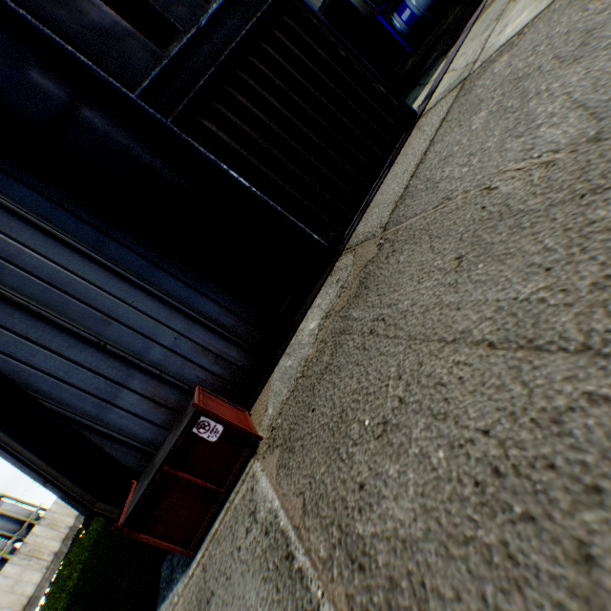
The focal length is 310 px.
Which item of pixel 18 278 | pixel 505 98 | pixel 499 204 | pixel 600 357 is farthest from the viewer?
pixel 18 278

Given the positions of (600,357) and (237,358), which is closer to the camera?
(600,357)

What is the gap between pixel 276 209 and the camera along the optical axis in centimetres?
672

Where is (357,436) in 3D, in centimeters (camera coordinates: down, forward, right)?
(130, 302, 51)

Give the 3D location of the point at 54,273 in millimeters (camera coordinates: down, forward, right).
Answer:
(-565, 5398, -4428)

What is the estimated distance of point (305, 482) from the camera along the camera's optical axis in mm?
3305

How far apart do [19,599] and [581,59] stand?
39.2 metres

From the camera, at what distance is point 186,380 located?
239 inches

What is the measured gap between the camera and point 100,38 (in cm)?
569

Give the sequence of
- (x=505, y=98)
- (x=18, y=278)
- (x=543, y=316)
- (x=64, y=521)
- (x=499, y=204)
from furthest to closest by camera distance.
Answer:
(x=64, y=521) > (x=18, y=278) > (x=505, y=98) > (x=499, y=204) > (x=543, y=316)

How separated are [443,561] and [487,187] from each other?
365cm

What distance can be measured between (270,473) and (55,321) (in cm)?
458

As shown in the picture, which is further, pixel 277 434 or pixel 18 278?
pixel 18 278

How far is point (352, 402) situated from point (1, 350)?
19.2 feet

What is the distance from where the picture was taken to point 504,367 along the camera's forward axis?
2.14 metres

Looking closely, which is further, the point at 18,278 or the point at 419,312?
the point at 18,278

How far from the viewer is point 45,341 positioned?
530 cm

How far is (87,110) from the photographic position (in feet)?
20.1

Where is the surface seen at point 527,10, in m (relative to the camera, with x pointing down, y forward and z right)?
(-5.69, 5.89, 4.28)

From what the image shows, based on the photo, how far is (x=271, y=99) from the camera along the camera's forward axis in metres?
6.84

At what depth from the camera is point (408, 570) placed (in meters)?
1.91

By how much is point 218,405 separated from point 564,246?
5077 millimetres

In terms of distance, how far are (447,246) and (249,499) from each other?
412cm
